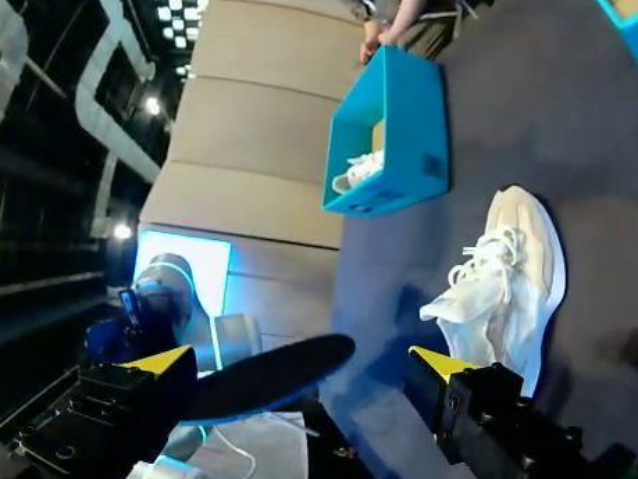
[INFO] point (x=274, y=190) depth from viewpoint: 231.4cm
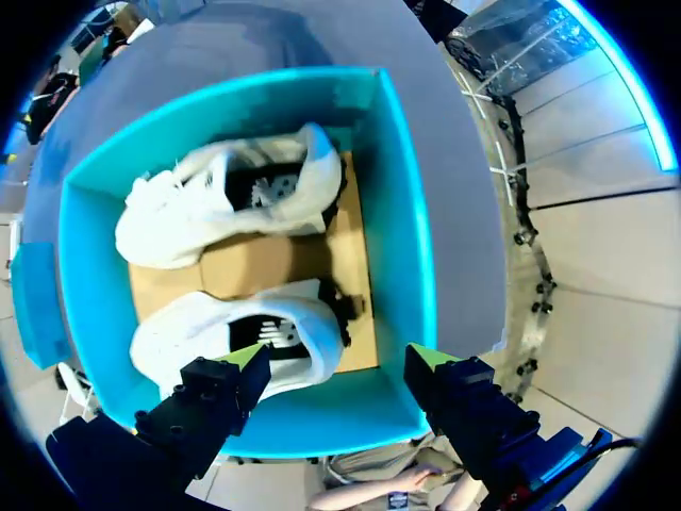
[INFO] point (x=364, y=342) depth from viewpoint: 26.9cm
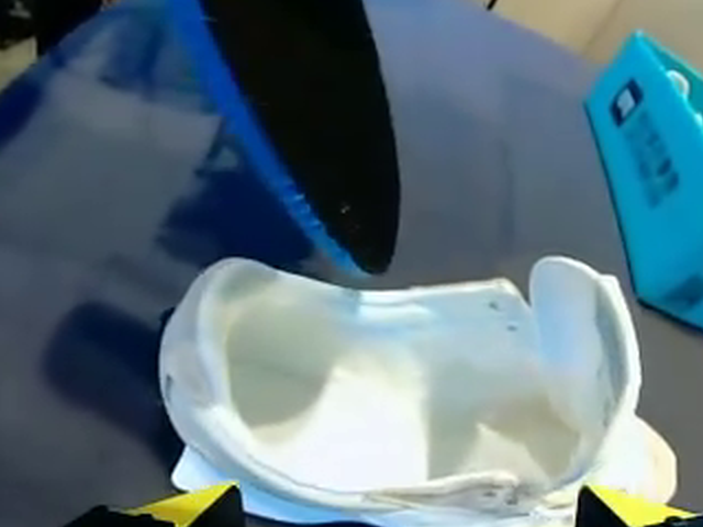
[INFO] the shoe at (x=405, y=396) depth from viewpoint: 20.1cm
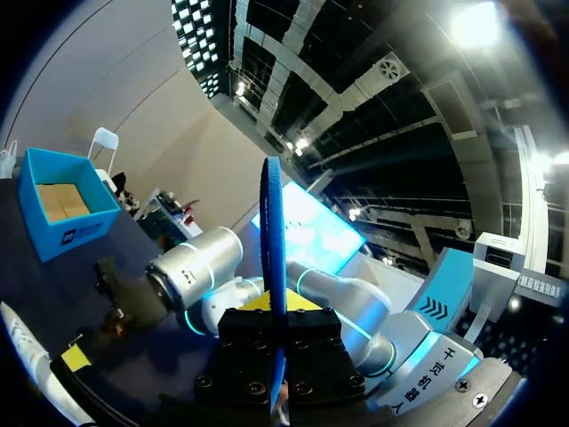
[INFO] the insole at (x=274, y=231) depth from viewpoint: 8.4cm
